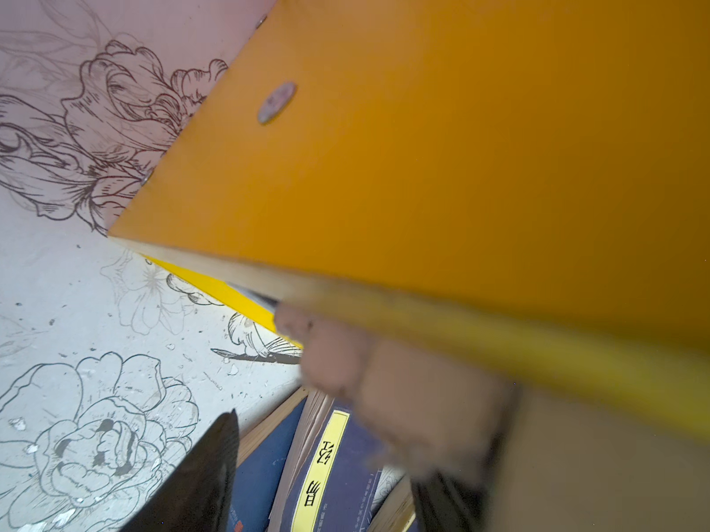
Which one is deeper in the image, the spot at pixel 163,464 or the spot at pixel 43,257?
the spot at pixel 163,464

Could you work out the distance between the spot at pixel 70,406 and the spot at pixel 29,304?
approx. 5.4 centimeters

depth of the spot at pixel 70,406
approx. 14.2 centimeters

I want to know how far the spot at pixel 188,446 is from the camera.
approx. 18.8 centimeters

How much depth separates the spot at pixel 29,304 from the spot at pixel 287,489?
approx. 9.0 centimeters

